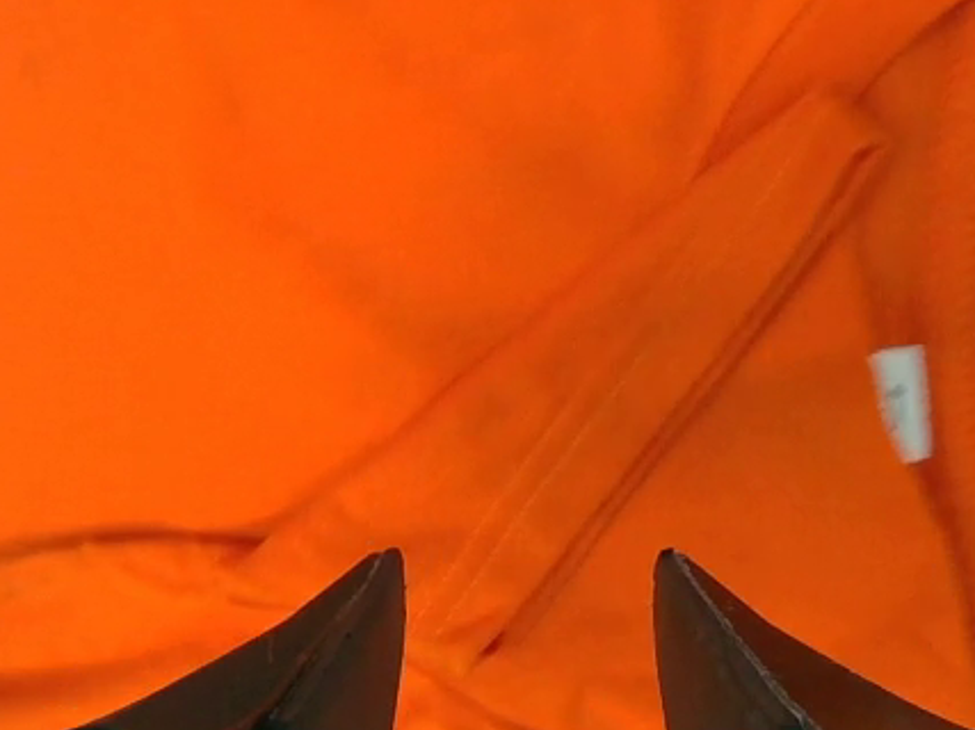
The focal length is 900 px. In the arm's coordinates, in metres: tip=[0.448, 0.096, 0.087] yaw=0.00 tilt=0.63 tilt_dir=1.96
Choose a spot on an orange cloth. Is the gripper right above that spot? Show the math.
Orange cloth: at (245, 249)
Where the gripper would land: (608, 462)
Gap right in the image ≈ -0.093 m
Gap up in the image ≈ 0.048 m
Image right, in the arm's axes = (cos(yaw), sin(yaw)) = (cos(0.00), sin(0.00)) = (1.000, 0.000)
Image up, in the arm's axes = (-sin(yaw), cos(yaw)) = (0.000, 1.000)
Move = gap right × image right + gap up × image up = -0.093 × (1.000, 0.000) + 0.048 × (0.000, 1.000) = (-0.093, 0.048) m
Goal = tip + move = (0.448, 0.096) + (-0.093, 0.048) = (0.355, 0.144) m
Length of the move = √((-0.093)² + 0.048²) = 0.105 m
Lined up (within 0.02 m)? 0.105 ≥ 0.02, so no
